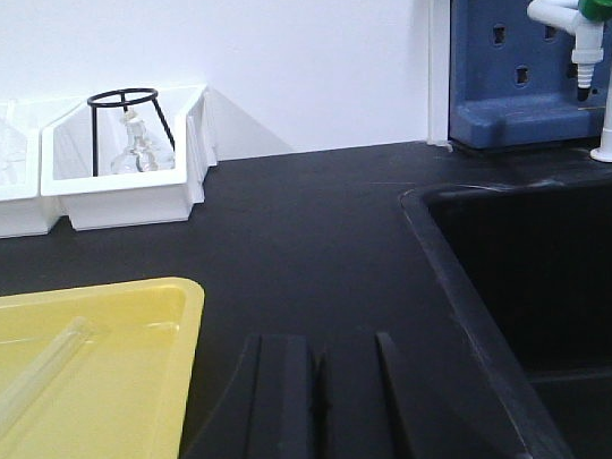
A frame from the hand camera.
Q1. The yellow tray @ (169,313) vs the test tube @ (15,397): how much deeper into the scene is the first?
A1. The yellow tray @ (169,313) is farther by 6.1 centimetres.

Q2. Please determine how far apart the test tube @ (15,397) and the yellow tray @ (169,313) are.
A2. My estimate is 11.6 centimetres.

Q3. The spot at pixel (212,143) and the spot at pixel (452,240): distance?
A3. It comes to 37.6 centimetres.

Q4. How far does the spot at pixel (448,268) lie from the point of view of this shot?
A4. I'd say 46.8 centimetres.

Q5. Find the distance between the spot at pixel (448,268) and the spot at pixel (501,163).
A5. I get 25.4 centimetres.

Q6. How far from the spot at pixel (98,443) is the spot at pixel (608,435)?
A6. They're about 53.5 centimetres apart.

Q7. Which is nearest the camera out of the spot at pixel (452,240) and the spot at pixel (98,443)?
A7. The spot at pixel (98,443), by the look of it.

